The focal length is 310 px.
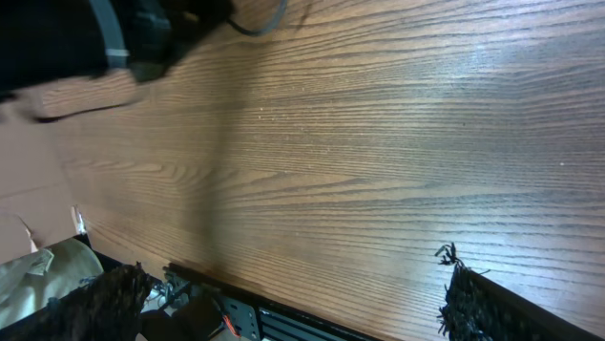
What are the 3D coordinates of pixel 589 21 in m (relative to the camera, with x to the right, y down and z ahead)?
(0.184, -0.096, 0.199)

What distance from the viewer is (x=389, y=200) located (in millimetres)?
313

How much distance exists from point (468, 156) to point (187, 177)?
0.402 metres

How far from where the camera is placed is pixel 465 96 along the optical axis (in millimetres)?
249

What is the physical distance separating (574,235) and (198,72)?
431 millimetres

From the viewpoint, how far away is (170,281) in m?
0.592

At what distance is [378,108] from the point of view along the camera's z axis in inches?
11.49

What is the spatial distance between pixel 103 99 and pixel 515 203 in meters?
0.660

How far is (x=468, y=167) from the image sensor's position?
0.264 metres

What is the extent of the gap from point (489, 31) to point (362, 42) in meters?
0.101

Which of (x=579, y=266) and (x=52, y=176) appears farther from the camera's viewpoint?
(x=52, y=176)

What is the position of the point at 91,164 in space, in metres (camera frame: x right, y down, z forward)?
(-0.481, -0.013, 0.695)

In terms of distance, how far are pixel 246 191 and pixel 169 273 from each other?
30.0 cm

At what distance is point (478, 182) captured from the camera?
0.263 m

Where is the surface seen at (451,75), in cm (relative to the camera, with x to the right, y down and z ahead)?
(12.1, -7.7, 25.0)

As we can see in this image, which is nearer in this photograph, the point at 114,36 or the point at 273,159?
the point at 114,36

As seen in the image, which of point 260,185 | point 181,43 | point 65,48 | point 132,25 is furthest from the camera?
point 260,185

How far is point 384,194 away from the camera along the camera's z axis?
314 mm

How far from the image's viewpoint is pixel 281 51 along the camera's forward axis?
1.086 feet

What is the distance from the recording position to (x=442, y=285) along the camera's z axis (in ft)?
1.011

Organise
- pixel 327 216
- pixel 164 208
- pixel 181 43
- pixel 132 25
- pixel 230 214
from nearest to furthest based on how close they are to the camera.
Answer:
pixel 132 25 → pixel 181 43 → pixel 327 216 → pixel 230 214 → pixel 164 208

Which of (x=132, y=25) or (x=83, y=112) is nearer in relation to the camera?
(x=132, y=25)

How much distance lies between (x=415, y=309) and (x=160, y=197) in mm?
456
